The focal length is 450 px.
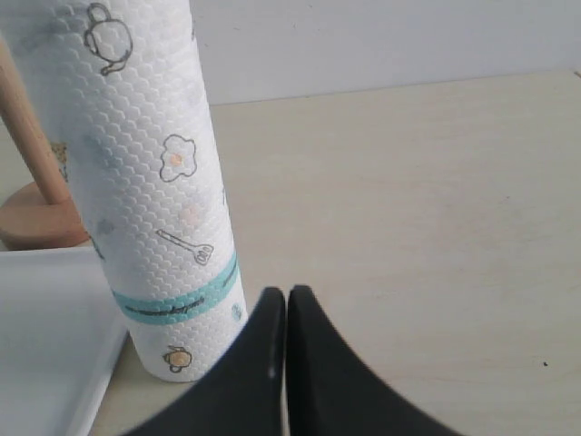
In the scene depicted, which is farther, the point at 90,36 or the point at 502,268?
the point at 502,268

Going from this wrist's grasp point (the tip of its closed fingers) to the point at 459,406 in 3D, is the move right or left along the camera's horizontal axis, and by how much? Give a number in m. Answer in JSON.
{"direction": "right", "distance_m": 0.100}

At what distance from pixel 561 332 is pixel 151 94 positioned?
288 millimetres

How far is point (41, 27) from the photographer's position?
0.567 ft

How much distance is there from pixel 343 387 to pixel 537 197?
15.66 inches

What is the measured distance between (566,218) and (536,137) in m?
0.139

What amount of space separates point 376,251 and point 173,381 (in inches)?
7.27

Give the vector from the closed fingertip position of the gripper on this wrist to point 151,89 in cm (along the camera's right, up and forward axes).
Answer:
(-5.9, 8.0, 7.4)

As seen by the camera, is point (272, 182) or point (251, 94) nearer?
point (272, 182)

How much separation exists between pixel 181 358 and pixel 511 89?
0.528 m

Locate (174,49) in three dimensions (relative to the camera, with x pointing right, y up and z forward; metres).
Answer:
(-0.050, 0.065, 0.196)

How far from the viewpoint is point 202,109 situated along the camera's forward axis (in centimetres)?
22.5

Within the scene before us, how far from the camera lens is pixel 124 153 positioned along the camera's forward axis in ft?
0.668

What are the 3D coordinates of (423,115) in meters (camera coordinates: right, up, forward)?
(0.167, 0.105, 0.560)

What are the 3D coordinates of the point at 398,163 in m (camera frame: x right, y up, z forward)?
(0.116, 0.038, 0.478)

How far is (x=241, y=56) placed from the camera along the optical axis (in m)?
0.624

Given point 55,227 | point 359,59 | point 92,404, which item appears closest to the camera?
point 92,404

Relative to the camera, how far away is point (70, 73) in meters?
0.182

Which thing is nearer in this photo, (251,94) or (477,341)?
(477,341)

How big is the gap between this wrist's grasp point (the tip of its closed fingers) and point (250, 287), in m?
0.244

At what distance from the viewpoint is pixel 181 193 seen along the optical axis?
0.226m

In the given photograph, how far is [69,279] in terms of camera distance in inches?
15.54

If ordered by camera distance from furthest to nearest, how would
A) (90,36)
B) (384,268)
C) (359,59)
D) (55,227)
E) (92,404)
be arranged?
1. (359,59)
2. (55,227)
3. (384,268)
4. (92,404)
5. (90,36)

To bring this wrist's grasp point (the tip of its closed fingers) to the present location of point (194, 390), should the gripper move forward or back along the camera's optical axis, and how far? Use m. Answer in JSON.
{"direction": "back", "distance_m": 0.049}

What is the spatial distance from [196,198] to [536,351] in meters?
0.231

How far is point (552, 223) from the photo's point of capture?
0.375 metres

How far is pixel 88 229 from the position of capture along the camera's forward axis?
0.240m
